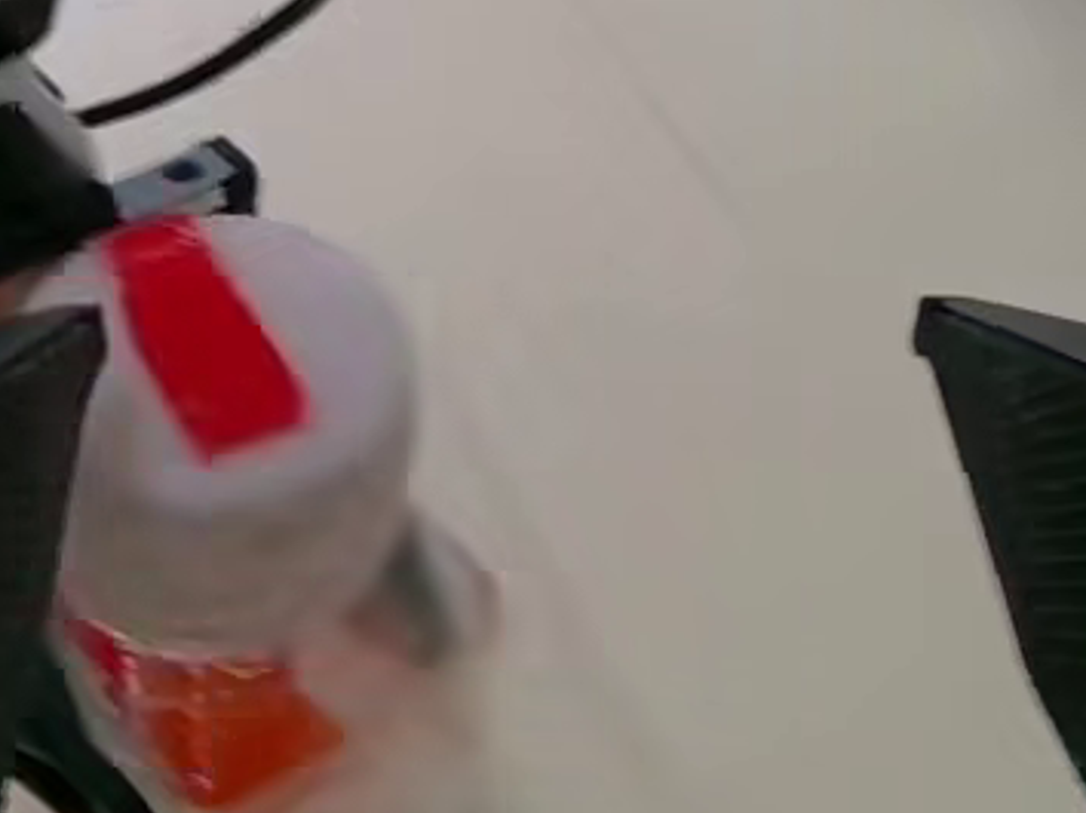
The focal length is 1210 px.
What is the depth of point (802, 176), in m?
0.430
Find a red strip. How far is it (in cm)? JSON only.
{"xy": [228, 381], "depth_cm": 12.3}
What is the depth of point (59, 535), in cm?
9.2
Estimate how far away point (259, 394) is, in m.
0.122
